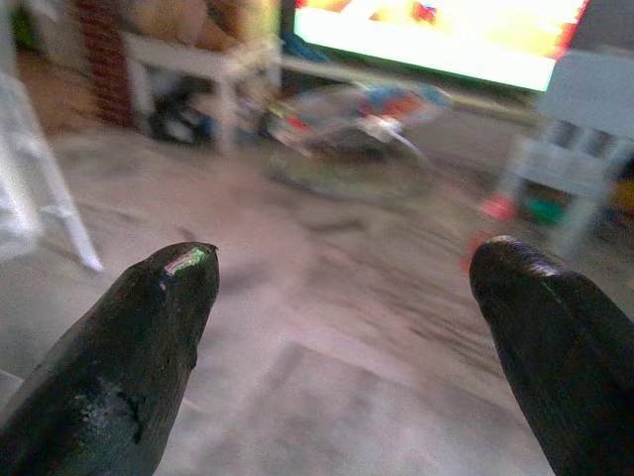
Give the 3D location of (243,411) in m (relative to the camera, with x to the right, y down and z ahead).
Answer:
(-0.158, 0.379, 0.851)

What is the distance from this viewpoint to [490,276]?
93mm

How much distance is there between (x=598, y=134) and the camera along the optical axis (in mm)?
1147

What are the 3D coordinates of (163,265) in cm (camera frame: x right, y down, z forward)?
(-3.0, 0.6, 7.9)

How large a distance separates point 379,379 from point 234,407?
33.2cm

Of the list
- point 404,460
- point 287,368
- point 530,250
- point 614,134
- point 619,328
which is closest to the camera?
point 619,328

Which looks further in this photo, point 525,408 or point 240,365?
point 240,365

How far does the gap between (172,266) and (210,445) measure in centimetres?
85.0

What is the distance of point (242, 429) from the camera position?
823 millimetres

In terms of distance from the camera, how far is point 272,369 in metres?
0.93

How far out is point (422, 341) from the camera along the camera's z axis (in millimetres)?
1023

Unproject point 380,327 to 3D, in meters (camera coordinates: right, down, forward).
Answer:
(0.165, 0.248, 1.047)

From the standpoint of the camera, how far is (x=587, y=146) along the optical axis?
1168 millimetres

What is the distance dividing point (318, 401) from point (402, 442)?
0.633 ft

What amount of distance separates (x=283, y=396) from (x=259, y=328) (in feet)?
0.61

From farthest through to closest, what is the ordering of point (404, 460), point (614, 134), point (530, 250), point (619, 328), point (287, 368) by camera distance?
point (614, 134) > point (287, 368) > point (404, 460) > point (530, 250) > point (619, 328)

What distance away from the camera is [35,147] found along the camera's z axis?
899mm

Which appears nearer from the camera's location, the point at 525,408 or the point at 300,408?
the point at 525,408

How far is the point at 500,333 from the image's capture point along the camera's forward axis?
0.292ft

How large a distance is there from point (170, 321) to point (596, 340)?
2.84 inches

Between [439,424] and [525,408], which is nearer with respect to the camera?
[525,408]

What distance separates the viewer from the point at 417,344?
1.01 meters
